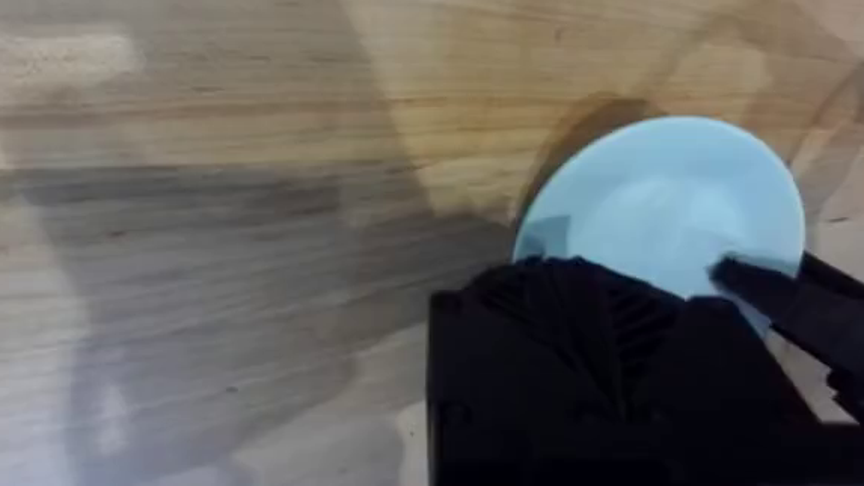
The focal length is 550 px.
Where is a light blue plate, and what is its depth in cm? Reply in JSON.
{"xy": [671, 195], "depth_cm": 21.0}
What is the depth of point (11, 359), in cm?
13.0
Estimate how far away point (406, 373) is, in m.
0.196
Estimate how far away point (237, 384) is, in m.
0.163
